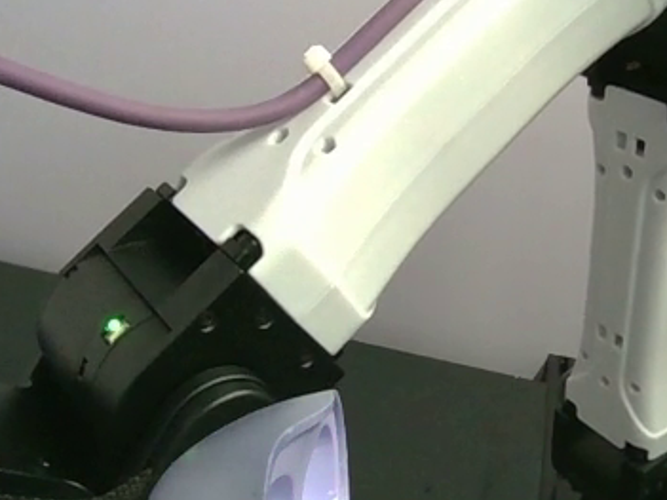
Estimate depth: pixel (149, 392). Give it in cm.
Somewhere near 22.2 cm.
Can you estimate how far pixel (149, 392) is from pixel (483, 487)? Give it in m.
Roughly 0.435 m in a straight line.
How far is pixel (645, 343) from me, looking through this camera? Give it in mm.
Around 380 mm.
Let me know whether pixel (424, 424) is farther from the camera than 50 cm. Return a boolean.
True
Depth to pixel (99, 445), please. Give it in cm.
Somewhere near 22.9 cm.
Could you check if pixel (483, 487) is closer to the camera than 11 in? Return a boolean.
False
